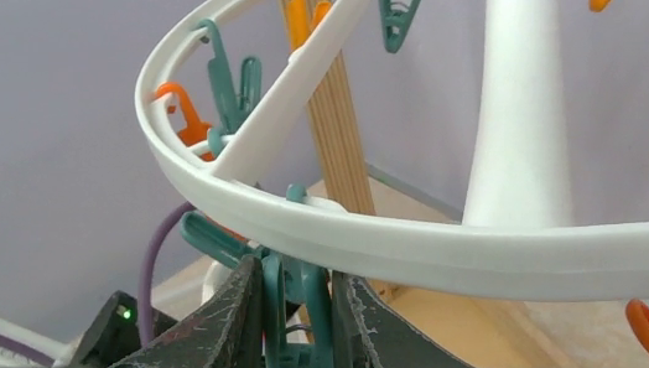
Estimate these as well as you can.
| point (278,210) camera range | 128 mm |
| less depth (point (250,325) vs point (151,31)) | Point (250,325) |
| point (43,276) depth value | 826 mm |
